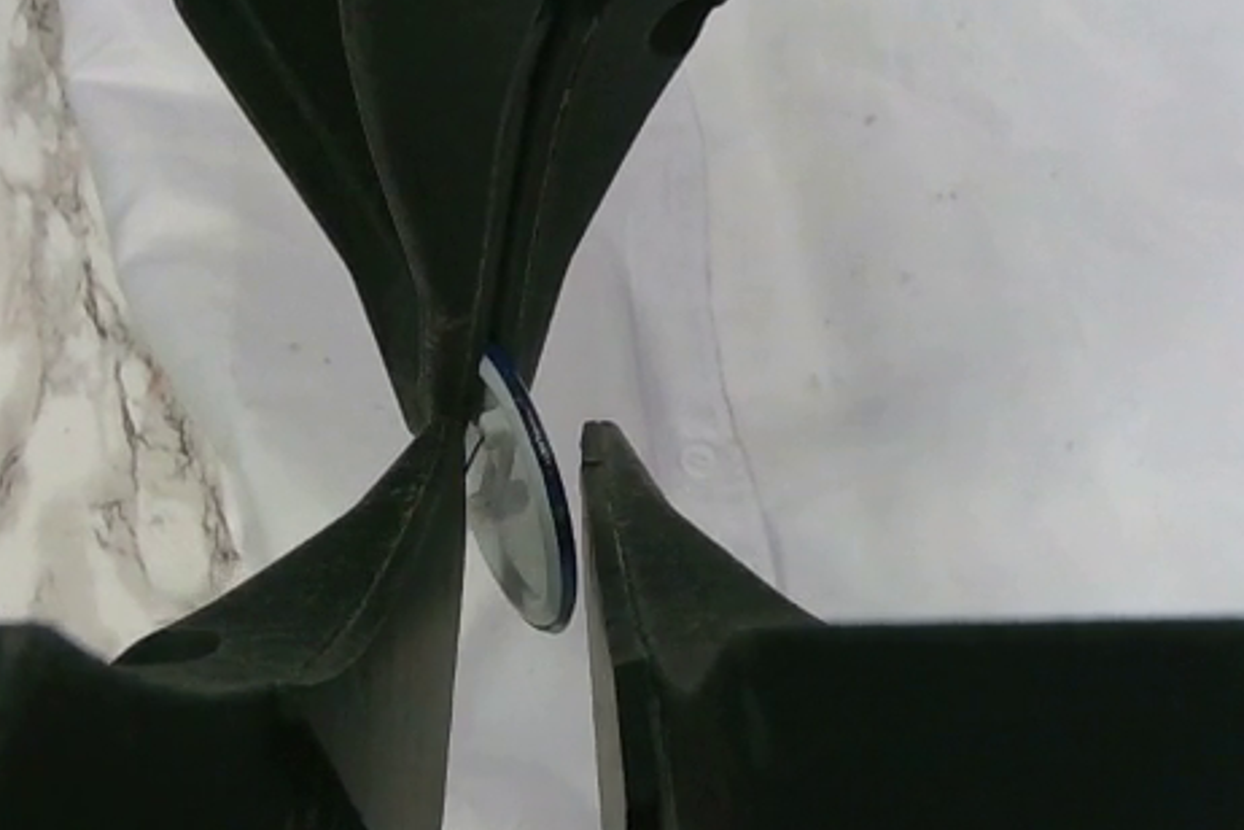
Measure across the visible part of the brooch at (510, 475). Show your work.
Physical size ≈ 3.8 cm
Edges: (490, 349), (536, 628)
Size in the image = √((536 − 490)² + (628 − 349)²) = 283 px
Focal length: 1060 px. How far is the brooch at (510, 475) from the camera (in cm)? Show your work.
Distance from the camera = focal length × physical size ÷ size in the image = 1060 × 3.8 ÷ 283 = 14.2 cm
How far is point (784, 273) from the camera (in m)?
0.34
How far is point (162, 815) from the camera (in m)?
0.05
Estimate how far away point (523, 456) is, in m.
0.14
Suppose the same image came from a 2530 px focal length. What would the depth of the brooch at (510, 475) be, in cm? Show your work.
Distance from the camera = focal length × physical size ÷ size in the image = 2530 × 3.8 ÷ 283 = 34.0 cm
